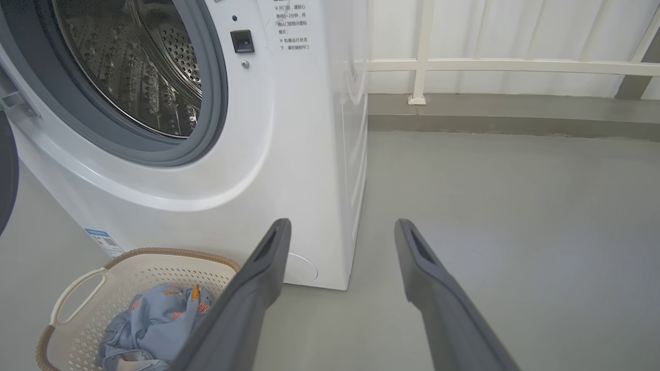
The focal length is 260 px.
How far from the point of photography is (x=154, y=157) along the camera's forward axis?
395mm

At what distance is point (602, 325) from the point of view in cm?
41.9

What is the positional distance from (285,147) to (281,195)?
0.080 m

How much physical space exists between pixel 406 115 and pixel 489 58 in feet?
1.232

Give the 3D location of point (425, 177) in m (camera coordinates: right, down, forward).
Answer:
(0.289, -0.024, 0.797)

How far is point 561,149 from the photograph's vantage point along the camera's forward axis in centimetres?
85.9

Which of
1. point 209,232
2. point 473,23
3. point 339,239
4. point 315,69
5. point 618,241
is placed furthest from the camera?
point 473,23

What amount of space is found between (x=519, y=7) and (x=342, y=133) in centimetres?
97.0

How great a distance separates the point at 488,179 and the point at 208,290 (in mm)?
776

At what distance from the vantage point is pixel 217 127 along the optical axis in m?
0.341

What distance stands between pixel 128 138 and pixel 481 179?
841 millimetres

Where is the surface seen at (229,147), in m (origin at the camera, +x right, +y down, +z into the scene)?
(-0.135, -0.051, 0.356)

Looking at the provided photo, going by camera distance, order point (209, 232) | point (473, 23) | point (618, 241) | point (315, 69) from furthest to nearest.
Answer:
1. point (473, 23)
2. point (618, 241)
3. point (209, 232)
4. point (315, 69)

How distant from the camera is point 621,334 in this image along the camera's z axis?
0.402 meters

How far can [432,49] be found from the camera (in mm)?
994

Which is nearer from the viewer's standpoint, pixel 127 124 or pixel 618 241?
pixel 127 124

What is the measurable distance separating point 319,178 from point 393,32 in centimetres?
88.1

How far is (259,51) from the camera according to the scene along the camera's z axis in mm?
266

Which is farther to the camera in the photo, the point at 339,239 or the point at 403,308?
the point at 403,308

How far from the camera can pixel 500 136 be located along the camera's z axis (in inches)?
37.71

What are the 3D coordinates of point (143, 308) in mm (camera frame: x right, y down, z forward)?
(-303, 199, 423)

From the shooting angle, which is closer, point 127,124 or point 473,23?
point 127,124

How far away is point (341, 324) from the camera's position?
0.468 m
